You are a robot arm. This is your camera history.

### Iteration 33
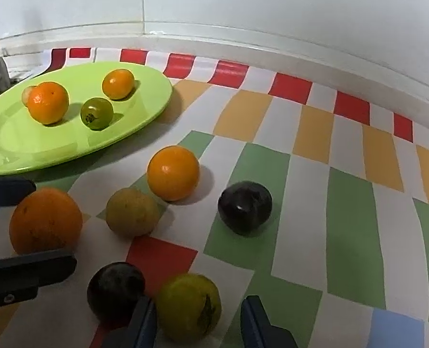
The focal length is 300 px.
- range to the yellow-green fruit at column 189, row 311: 10.0 cm
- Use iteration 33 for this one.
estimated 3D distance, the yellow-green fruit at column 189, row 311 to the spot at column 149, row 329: 1.7 cm

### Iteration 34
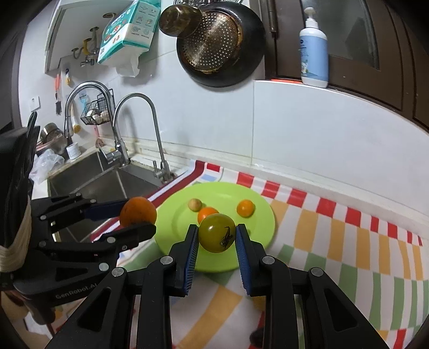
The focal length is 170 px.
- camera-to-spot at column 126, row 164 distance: 58.4 cm
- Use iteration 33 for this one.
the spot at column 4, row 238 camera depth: 14.6 cm
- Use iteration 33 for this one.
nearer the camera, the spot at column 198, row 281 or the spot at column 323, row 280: The spot at column 198, row 281

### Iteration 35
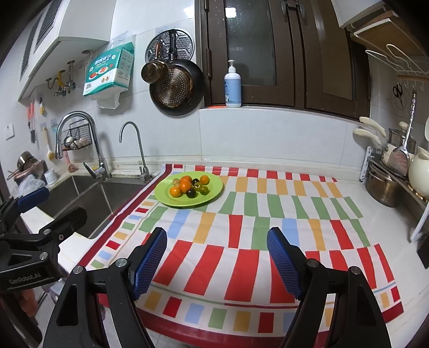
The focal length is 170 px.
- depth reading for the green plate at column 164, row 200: 45.9 cm
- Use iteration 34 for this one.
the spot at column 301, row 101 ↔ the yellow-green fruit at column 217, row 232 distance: 29.8 cm
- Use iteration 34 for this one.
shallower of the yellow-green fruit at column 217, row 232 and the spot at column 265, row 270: The spot at column 265, row 270
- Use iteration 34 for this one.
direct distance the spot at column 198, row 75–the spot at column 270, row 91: 16.8 cm
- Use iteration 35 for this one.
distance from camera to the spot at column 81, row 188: 67.1 cm
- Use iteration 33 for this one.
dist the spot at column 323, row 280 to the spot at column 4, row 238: 18.9 cm
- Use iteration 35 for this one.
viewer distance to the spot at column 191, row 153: 66.0 cm
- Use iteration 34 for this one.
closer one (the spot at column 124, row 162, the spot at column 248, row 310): The spot at column 248, row 310
